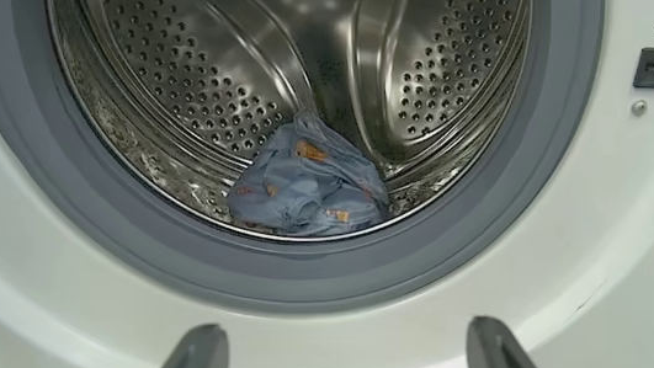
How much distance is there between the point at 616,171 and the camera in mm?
334

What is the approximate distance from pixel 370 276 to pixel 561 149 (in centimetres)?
13.5

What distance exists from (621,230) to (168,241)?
0.274 m

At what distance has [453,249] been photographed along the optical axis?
1.171 feet

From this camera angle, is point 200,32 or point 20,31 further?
point 200,32

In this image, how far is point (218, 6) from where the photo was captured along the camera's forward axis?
62.4 cm

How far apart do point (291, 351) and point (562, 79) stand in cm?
23.9

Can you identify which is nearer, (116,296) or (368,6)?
(116,296)

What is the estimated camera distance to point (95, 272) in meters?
0.365

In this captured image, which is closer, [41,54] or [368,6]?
[41,54]

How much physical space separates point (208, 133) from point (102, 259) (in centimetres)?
31.3

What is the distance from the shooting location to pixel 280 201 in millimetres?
478

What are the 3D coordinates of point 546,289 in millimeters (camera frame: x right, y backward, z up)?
(141, -368, -69)

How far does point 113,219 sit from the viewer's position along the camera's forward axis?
352 mm

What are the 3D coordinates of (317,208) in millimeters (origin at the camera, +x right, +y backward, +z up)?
(-7, -474, -21)

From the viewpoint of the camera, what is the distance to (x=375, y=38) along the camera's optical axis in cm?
61.2

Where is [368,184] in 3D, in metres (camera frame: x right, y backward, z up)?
(0.038, -0.524, -0.002)

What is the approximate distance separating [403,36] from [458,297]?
313mm

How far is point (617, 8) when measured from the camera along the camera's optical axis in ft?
0.965

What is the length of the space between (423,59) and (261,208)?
0.787ft

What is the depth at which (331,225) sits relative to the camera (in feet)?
1.500
